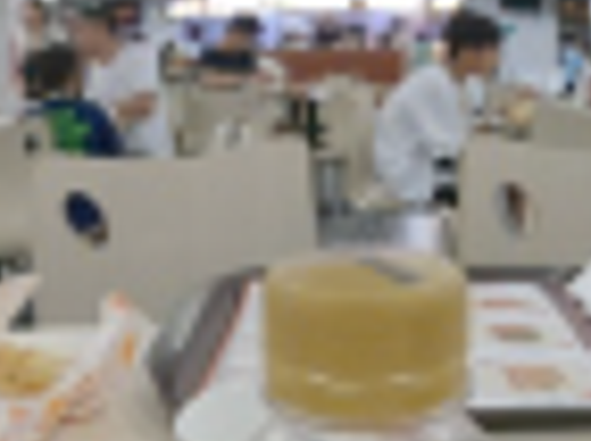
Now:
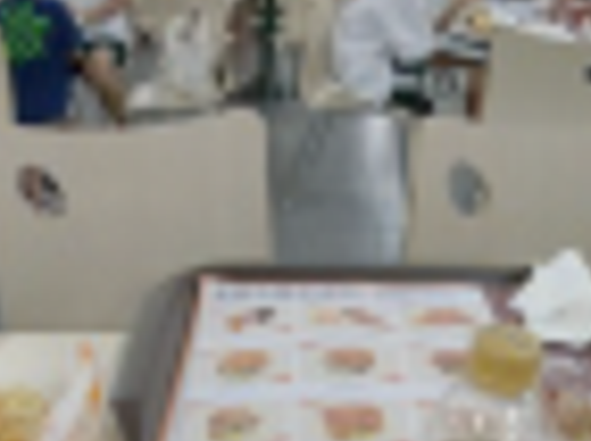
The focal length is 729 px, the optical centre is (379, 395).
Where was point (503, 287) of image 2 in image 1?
[557, 282]
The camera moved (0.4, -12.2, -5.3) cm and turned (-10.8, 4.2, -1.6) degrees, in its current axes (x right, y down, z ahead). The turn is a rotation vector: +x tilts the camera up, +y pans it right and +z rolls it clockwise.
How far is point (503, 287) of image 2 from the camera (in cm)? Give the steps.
Same point in image 1: (557, 282)
Lens distortion: small
Corrected for the turn = (557, 282) rotated by (10.8, -4.2, 1.6) degrees = (513, 143)
Disparity in y = 143 - 287 = -144 px
Pixels from centre = 143 - 395 = -252 px
Depth = (focal length * move down - pixels from centre * move ahead) / disparity = (729 * (-12.2) - (-252) * (-5.3)) / (-144) = (-8893.8 - 1335.6) / (-144) = -10229.4 / (-144) = 71.0 cm
